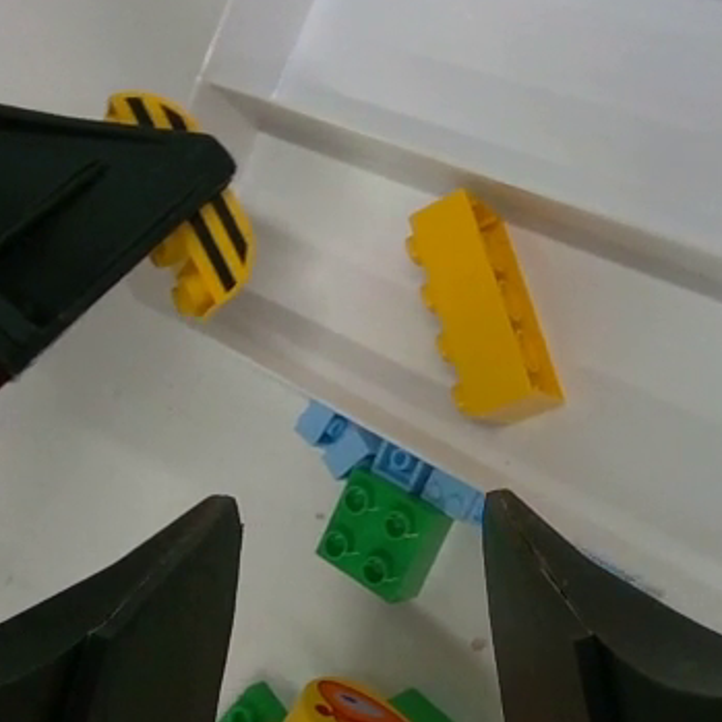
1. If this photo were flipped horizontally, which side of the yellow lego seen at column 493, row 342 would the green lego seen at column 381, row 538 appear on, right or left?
right
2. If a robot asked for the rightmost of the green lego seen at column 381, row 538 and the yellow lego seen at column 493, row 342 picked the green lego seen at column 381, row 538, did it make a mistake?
yes
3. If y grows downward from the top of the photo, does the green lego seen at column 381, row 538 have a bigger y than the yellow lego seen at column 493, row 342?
yes
